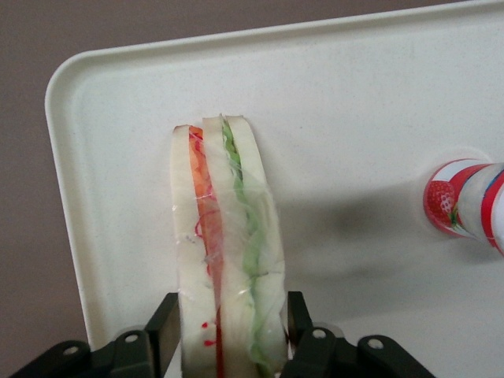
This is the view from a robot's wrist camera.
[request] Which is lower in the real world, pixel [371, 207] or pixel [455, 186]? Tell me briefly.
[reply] Pixel [371, 207] is lower.
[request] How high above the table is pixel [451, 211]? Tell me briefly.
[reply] It's 1.1 inches up.
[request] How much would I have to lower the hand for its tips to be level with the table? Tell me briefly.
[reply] The drop is 1.7 inches.
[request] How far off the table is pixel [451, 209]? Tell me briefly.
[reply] Its height is 1.1 inches.
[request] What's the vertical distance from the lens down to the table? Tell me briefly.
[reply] It's 7.9 inches up.
